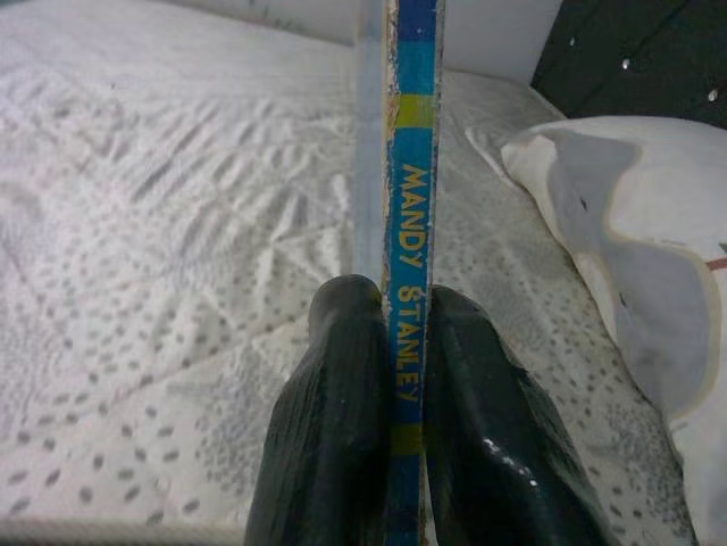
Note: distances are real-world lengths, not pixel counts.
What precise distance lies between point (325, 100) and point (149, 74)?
30.5cm

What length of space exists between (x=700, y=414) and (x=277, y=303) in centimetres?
32.7

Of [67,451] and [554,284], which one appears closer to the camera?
[67,451]

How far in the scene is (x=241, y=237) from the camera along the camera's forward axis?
1.511ft

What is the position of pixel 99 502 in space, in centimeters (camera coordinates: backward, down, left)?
(-24.4, 12.2, 14.3)

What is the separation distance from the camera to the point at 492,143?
0.90 metres

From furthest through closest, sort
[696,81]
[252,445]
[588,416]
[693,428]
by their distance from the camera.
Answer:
[696,81] → [588,416] → [693,428] → [252,445]

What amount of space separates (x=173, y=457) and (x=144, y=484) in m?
0.02

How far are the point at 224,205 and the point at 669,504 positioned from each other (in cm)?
47.0

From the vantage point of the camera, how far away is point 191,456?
27.3 centimetres

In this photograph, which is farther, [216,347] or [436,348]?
[216,347]

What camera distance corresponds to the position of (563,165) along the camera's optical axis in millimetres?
609

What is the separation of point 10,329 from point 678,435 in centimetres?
47.8

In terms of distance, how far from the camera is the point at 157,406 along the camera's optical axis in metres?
0.29

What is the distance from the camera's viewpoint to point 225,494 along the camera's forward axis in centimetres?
26.0

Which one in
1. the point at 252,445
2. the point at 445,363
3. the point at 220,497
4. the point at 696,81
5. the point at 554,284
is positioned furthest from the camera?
the point at 696,81

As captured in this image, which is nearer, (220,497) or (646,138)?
(220,497)

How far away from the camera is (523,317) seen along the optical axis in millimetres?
465

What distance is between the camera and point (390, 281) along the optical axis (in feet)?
0.25

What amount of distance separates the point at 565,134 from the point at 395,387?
0.67 meters

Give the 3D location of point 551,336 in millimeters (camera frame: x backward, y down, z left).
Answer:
(-452, 64, -178)

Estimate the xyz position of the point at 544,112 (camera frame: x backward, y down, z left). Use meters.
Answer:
(-1.195, -0.410, -0.453)

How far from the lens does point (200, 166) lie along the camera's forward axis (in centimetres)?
56.1
